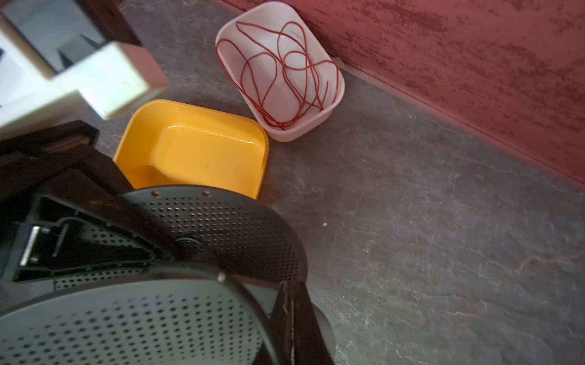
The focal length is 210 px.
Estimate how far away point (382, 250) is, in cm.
35.1
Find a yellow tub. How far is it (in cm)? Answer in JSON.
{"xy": [183, 143], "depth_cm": 40.2}
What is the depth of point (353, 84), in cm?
42.2
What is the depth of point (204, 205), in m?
0.139
